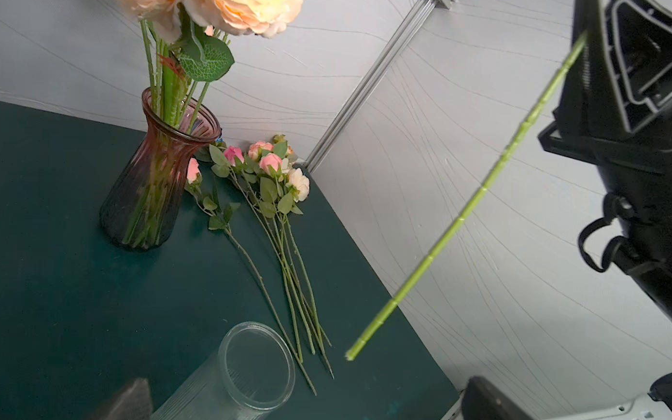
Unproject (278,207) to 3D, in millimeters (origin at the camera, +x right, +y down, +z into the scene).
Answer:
(-134, -5, 728)

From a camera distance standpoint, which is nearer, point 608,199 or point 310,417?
point 608,199

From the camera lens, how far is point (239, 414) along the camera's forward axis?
0.768 feet

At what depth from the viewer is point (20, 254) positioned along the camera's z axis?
358 millimetres

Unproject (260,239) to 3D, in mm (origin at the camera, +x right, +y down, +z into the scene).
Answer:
(-160, 58, 662)

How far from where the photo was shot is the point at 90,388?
32.1 centimetres

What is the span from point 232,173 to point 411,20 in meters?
0.611

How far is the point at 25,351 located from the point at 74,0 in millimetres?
474

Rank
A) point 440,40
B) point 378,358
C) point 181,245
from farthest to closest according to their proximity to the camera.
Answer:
point 440,40, point 378,358, point 181,245

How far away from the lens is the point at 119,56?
549 mm

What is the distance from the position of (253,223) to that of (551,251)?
0.608 metres

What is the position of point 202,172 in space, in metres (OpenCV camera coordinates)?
(-0.293, -0.076, 0.684)

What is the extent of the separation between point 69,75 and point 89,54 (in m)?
0.051

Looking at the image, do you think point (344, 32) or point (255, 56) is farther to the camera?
point (344, 32)

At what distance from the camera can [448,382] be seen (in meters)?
0.744

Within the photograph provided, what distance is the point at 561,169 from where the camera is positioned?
0.696m

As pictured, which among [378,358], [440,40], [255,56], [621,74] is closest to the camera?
[621,74]

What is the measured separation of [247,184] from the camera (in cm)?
74.5

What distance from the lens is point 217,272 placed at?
1.752 feet

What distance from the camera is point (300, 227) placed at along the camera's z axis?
78.7cm

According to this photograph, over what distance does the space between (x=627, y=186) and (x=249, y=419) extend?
30.6cm

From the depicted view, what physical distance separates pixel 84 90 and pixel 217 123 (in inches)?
13.10

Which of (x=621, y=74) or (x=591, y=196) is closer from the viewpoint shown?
(x=621, y=74)
